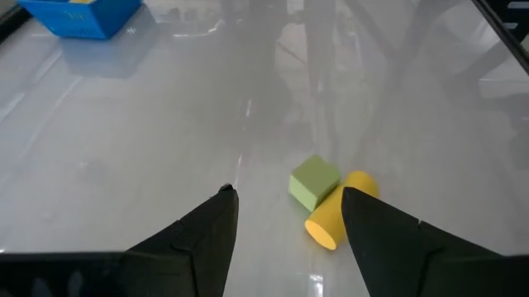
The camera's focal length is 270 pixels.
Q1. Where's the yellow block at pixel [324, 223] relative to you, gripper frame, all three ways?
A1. 3.1 centimeters right; 6.0 centimeters down; 6.7 centimeters forward

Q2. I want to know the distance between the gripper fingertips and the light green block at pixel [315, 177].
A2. approx. 10.8 centimeters

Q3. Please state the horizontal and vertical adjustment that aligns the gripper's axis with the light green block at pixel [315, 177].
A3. 2.8 centimeters right; 3.8 centimeters down

